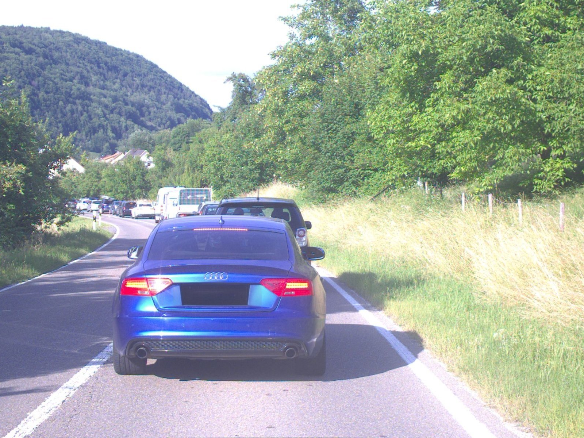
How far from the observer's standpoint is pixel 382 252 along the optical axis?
1157 inches

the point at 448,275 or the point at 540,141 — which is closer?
the point at 448,275

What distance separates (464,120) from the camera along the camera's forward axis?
3372 centimetres

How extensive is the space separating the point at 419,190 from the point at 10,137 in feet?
52.2

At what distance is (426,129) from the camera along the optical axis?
127ft

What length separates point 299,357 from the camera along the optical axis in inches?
396

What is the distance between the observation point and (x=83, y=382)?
411 inches

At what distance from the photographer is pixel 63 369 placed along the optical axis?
1130 cm

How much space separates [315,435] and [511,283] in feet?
31.2

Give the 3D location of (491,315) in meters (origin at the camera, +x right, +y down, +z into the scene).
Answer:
(2.43, 1.18, 15.33)

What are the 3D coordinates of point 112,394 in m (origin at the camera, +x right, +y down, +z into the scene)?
(-1.42, 1.37, 9.85)

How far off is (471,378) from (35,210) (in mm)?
27345

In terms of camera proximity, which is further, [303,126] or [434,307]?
[303,126]

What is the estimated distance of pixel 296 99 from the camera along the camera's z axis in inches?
2671

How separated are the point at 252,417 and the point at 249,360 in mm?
954

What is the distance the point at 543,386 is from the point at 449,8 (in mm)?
27372

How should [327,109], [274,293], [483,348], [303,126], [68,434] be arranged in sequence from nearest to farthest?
[68,434], [274,293], [483,348], [327,109], [303,126]

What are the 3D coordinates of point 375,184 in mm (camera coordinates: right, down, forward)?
(4021, -1649, 60537)

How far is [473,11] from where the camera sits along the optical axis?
111 ft

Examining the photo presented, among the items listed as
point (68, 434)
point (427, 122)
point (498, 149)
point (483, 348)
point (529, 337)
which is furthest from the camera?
point (427, 122)

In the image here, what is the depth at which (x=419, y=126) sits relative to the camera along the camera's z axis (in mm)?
38446

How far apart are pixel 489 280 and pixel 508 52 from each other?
1657 centimetres

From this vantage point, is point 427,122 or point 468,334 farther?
point 427,122
